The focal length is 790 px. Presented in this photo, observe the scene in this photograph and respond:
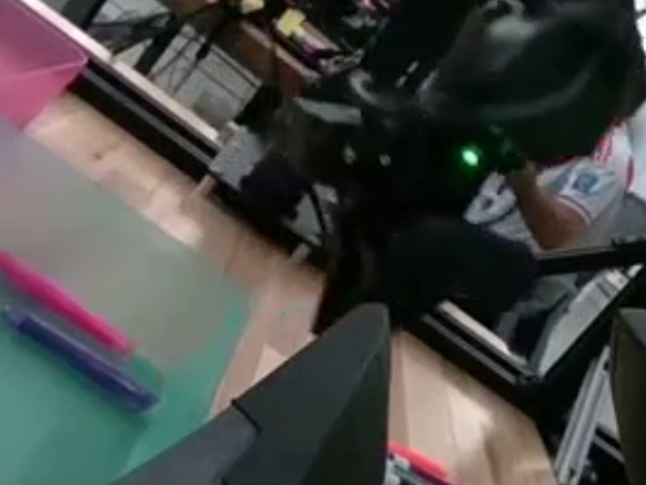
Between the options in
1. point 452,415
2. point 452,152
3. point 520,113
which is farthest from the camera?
point 452,415

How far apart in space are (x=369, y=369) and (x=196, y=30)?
5.997ft

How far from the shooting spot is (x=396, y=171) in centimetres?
40.0

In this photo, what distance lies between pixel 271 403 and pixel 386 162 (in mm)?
329

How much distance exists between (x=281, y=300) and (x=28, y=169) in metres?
0.261

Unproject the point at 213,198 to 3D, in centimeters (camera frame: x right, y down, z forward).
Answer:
(-9.7, -4.1, 75.1)

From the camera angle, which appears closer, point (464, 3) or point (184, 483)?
point (184, 483)

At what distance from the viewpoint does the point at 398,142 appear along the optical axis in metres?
0.398

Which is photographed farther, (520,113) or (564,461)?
(564,461)

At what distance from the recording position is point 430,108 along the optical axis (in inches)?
15.69

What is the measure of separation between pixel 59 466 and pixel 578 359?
567 millimetres

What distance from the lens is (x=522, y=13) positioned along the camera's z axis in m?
0.371

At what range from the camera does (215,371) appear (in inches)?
15.62

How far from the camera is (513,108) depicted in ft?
1.149

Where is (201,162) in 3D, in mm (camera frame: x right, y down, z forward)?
(-110, -76, 762)

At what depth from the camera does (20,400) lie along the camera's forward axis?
385 millimetres

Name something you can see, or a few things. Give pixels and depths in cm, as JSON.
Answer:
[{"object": "purple marker", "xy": [88, 361], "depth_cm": 43.1}]

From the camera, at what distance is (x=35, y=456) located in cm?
36.2
